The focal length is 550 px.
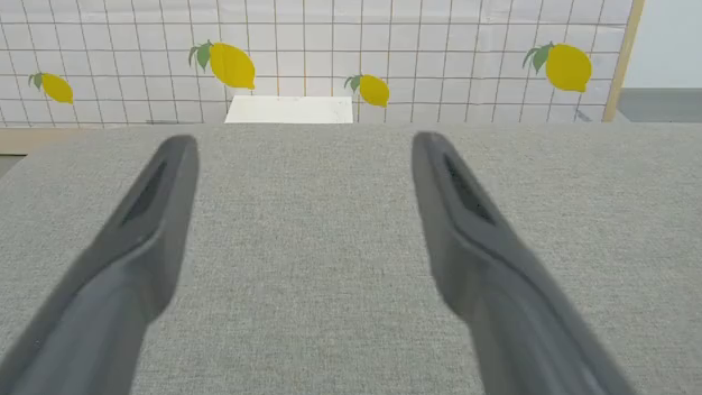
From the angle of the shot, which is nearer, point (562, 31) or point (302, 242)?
point (302, 242)

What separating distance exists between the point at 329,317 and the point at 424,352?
0.160 ft

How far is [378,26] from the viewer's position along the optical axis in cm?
85.5

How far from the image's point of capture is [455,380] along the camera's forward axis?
0.268 metres

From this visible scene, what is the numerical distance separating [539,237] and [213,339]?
0.193 meters

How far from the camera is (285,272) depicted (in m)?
0.317

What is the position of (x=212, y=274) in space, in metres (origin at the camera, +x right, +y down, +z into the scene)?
(-0.079, 0.043, 0.315)

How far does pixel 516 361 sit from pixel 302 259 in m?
0.259

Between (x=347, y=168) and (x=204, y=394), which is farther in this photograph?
(x=347, y=168)

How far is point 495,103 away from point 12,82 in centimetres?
82.9

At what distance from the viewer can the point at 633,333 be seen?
0.291 m

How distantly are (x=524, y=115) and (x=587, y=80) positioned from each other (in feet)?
0.357

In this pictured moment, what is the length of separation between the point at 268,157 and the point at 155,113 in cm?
59.8

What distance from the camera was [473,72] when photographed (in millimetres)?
909

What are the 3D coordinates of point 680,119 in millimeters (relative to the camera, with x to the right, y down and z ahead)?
(634, -155, 1140)

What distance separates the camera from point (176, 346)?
278 mm

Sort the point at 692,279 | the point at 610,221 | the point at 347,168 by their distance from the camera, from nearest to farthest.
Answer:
the point at 692,279
the point at 610,221
the point at 347,168

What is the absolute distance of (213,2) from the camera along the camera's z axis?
2.686ft

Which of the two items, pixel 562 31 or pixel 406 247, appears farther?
pixel 562 31

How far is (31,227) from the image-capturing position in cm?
35.1

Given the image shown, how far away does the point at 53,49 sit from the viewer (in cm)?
85.3

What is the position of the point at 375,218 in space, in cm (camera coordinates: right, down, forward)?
(1.4, 1.2, 35.5)

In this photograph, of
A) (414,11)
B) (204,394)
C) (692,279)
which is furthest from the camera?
(414,11)
